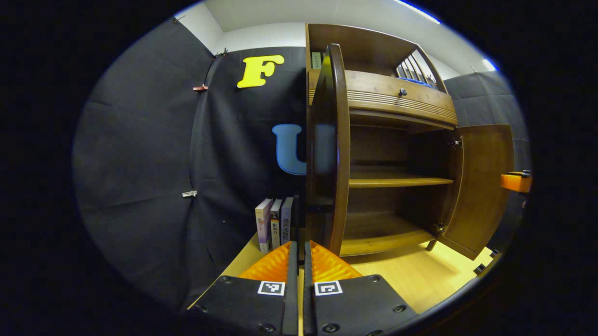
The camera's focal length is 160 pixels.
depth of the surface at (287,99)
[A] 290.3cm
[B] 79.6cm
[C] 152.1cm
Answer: B
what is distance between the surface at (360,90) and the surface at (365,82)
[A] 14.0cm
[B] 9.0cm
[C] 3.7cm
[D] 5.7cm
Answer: C
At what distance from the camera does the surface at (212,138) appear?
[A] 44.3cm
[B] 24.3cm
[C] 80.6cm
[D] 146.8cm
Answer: C
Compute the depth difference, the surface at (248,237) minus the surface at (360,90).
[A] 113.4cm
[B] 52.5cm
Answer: B
